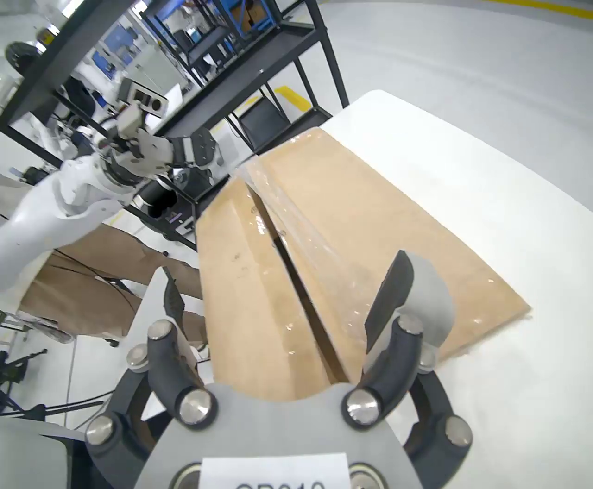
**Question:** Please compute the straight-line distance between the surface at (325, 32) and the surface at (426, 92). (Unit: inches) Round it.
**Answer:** 41 in

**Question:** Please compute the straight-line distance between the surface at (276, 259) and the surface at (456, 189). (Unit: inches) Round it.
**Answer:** 13 in

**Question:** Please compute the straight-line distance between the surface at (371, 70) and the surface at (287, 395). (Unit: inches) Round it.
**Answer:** 81 in

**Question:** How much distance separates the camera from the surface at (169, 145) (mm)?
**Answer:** 339 mm.

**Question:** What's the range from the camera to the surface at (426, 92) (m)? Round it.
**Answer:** The depth is 1.22 m.

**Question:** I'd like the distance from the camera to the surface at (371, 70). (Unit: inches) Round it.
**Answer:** I'd say 61 in.

